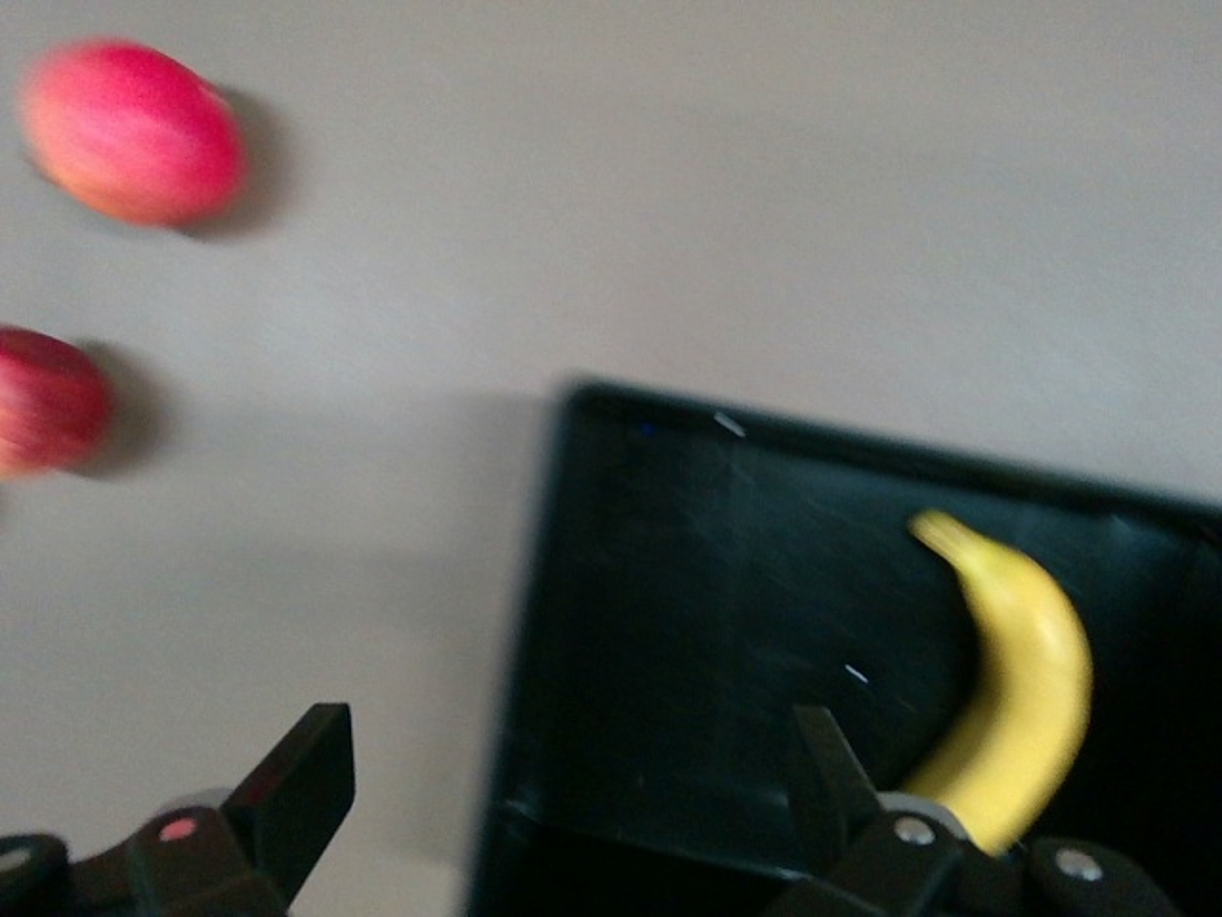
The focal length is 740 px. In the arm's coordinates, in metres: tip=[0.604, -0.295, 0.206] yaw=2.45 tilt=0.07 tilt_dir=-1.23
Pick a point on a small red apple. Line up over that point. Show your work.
Small red apple: pixel (52, 390)
Going straight down, the gripper lands at: (623, 569)
Offset right in the picture ≈ -0.257 m
Offset up in the picture ≈ 0.092 m
Picture right, in the arm's axes = (cos(yaw), sin(yaw)) = (cos(2.45), sin(2.45)) = (-0.770, 0.638)
Picture up, in the arm's axes = (-sin(yaw), cos(yaw)) = (-0.638, -0.770)
Move = offset right · picture right + offset up · picture up = -0.257 · (-0.770, 0.638) + 0.092 · (-0.638, -0.770) = (0.139, -0.235) m
Goal = tip + move = (0.604, -0.295) + (0.139, -0.235) = (0.743, -0.530) m
Distance to move = √(0.139² + (-0.235)²) = 0.273 m
Lined up already (within 0.02 m)? 0.273 ≥ 0.02, so no
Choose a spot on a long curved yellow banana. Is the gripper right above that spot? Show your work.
Long curved yellow banana: pixel (995, 772)
Going straight down, the gripper lands at: (623, 569)
Offset right in the picture ≈ 0.167 m
Offset up in the picture ≈ -0.086 m
Picture right, in the arm's axes = (cos(yaw), sin(yaw)) = (cos(2.45), sin(2.45)) = (-0.770, 0.638)
Picture up, in the arm's axes = (-sin(yaw), cos(yaw)) = (-0.638, -0.770)
Move = offset right · picture right + offset up · picture up = 0.167 · (-0.770, 0.638) + (-0.086) · (-0.638, -0.770) = (-0.074, 0.173) m
Goal = tip + move = (0.604, -0.295) + (-0.074, 0.173) = (0.530, -0.122) m
Distance to move = √((-0.074)² + 0.173²) = 0.188 m
Lined up (within 0.02 m)? 0.188 ≥ 0.02, so no
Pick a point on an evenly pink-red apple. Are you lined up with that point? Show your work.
Evenly pink-red apple: pixel (128, 132)
Going straight down, the gripper lands at: (623, 569)
Offset right in the picture ≈ -0.196 m
Offset up in the picture ≈ 0.196 m
Picture right, in the arm's axes = (cos(yaw), sin(yaw)) = (cos(2.45), sin(2.45)) = (-0.770, 0.638)
Picture up, in the arm's axes = (-sin(yaw), cos(yaw)) = (-0.638, -0.770)
Move = offset right · picture right + offset up · picture up = -0.196 · (-0.770, 0.638) + 0.196 · (-0.638, -0.770) = (0.026, -0.276) m
Goal = tip + move = (0.604, -0.295) + (0.026, -0.276) = (0.630, -0.571) m
Distance to move = √(0.026² + (-0.276)²) = 0.277 m
Lined up (within 0.02 m)? 0.277 ≥ 0.02, so no
